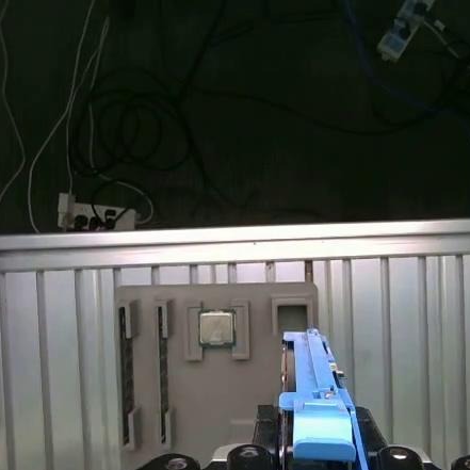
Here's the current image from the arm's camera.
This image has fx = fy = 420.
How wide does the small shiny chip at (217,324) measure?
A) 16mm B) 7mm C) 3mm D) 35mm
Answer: D
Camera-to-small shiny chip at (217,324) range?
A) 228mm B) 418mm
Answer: B
